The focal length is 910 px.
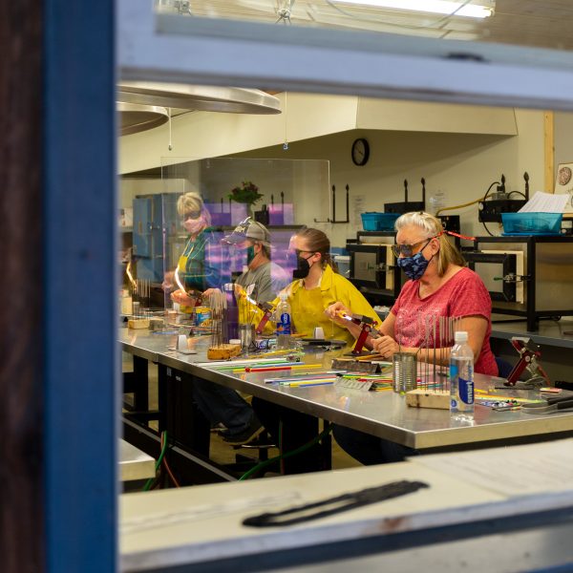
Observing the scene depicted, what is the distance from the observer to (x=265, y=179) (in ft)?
21.0

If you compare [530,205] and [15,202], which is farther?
[530,205]

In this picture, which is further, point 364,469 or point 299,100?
point 299,100

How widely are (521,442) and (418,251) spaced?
5.25ft

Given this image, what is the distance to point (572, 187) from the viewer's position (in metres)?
6.11

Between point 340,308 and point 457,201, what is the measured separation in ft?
9.77

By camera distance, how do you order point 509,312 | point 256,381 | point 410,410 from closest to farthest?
point 410,410 → point 256,381 → point 509,312

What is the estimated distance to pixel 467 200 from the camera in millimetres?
7250

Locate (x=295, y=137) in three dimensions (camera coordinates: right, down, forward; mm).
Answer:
(77, -1259, 7734)

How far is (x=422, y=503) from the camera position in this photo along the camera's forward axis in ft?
4.07

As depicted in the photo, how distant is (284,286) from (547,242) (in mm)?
1572

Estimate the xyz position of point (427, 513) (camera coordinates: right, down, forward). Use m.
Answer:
(0.18, 0.30, 1.19)

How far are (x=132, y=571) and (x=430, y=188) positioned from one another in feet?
22.8

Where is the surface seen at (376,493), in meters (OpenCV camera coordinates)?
(0.13, 0.29, 1.29)

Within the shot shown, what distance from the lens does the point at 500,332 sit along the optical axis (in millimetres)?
5301

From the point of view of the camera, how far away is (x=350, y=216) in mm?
9062

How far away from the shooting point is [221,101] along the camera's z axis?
400 centimetres

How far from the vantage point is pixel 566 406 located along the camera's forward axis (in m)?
2.91

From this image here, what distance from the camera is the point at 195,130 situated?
31.0ft

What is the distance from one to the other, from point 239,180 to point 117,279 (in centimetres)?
545

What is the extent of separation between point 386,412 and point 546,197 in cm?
303

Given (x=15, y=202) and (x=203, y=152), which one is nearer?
(x=15, y=202)

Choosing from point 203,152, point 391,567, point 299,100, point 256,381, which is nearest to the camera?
point 391,567
